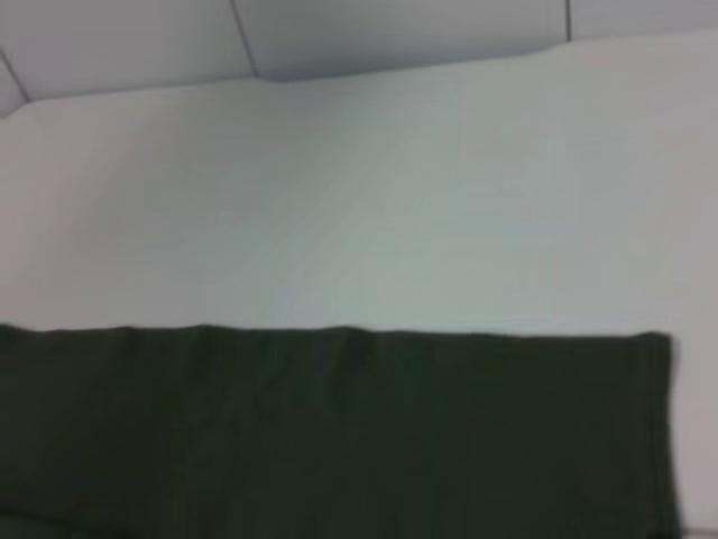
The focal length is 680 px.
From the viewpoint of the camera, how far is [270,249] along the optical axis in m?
0.608

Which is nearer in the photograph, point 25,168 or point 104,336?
point 104,336

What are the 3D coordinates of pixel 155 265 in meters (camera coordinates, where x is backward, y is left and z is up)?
(-0.634, 0.195, 0.006)

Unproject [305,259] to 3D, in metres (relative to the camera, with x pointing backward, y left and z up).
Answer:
(-0.582, 0.051, 0.011)

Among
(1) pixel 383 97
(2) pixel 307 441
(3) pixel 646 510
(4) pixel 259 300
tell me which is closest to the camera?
(3) pixel 646 510

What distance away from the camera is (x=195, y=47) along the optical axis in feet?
3.098

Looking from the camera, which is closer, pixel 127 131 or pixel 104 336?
pixel 104 336

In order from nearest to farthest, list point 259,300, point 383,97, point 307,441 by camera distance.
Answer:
point 307,441, point 259,300, point 383,97

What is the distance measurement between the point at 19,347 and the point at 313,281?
0.250 meters

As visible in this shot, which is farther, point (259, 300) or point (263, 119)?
point (263, 119)

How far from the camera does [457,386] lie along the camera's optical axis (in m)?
0.430

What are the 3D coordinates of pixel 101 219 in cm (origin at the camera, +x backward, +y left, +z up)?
(-73.5, 28.2, 5.7)

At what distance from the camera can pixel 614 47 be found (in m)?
0.776

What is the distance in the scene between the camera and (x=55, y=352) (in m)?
0.553

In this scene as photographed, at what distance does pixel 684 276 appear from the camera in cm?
46.5

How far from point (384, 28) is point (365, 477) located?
61.3 centimetres

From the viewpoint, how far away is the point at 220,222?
0.669 metres

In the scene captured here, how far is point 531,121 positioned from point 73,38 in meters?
0.697

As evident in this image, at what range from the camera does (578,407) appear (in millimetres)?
398

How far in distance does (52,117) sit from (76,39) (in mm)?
123

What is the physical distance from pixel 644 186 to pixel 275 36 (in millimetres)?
535

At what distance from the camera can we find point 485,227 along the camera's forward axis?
1.839ft

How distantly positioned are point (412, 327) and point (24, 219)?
1.726ft
